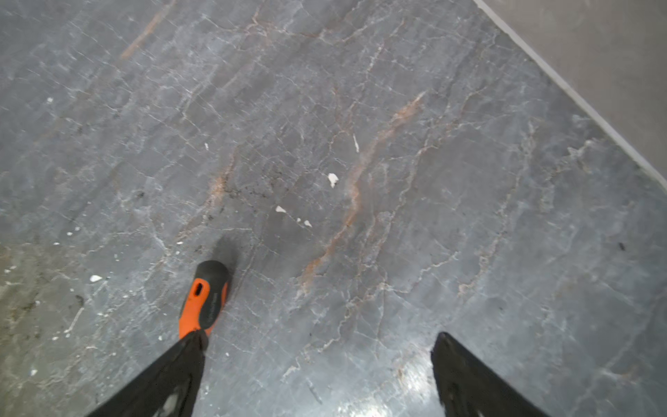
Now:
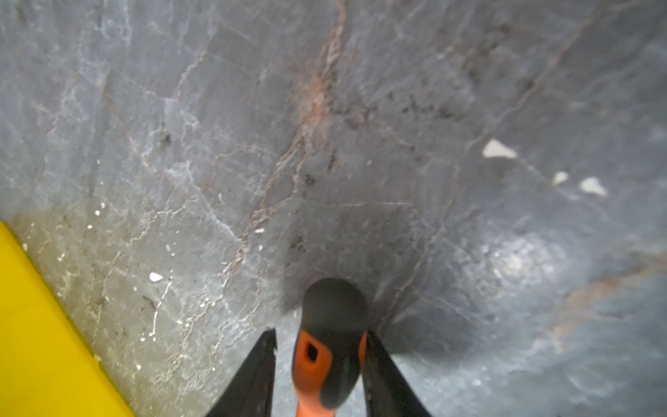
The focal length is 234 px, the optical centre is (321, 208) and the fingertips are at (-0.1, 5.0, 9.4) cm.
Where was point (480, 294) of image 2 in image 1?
[276, 270]
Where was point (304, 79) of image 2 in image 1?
[215, 178]
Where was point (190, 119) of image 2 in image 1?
[158, 187]
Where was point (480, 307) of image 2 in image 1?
[276, 277]
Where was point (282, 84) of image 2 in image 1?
[206, 178]
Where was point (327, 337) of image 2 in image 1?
[208, 279]
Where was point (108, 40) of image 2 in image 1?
[127, 149]
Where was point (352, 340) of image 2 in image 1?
[220, 283]
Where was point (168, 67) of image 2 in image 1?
[155, 164]
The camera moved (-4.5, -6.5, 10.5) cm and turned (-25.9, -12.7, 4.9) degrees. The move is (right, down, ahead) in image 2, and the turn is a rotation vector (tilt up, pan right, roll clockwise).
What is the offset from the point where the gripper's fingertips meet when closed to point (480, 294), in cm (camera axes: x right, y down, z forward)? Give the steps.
Match in image 1: (276, 270)
Lens distortion: small
Without the rotation = (276, 270) rotated by (25.9, 12.7, -4.9) degrees = (330, 163)
Disparity in x = 330 - 480 = -150 px
Pixels from centre = 330 - 321 = 9 px
Depth = (focal length * move right - pixels from centre * move ahead) / disparity = (234 * (-4.5) - 9 * 10.5) / (-150) = (-1053 - 94.5) / (-150) = -1147.5 / (-150) = 7.7 cm
Right of the camera ≈ 5.3 cm
Down from the camera ≈ 2.6 cm
From the fingertips = (right, down, depth) - fingertips = (5.3, 2.6, 7.7) - (-0.1, 5.0, 9.4) = (5.4, -2.4, -1.7) cm
Between the fingers? no
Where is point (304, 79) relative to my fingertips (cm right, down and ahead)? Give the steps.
Match in image 1: (215, 178)
Lens distortion: small, but non-square pixels can throw off triangulation
Depth by eye ≈ 7.7 cm
Right of the camera ≈ -0.5 cm
Down from the camera ≈ -4.0 cm
From the fingertips = (right, down, depth) - fingertips = (-0.5, -4.0, 7.7) - (-0.1, 5.0, 9.4) = (-0.4, -9.0, -1.7) cm
Between the fingers? no
